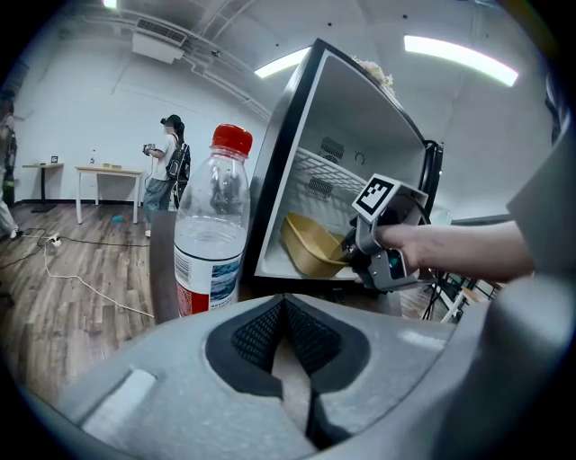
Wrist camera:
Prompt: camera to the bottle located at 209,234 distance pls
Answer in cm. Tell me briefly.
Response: The bottle located at 209,234 lies at roughly 9.2 cm from the camera.

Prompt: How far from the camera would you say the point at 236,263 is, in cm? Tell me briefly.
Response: From the viewpoint of this photo, the point at 236,263 is 11.7 cm away.

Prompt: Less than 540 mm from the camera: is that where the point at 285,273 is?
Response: Yes.

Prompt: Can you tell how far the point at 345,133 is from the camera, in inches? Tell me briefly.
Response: The depth of the point at 345,133 is 14.4 in.

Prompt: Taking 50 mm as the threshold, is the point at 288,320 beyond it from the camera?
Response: Yes.

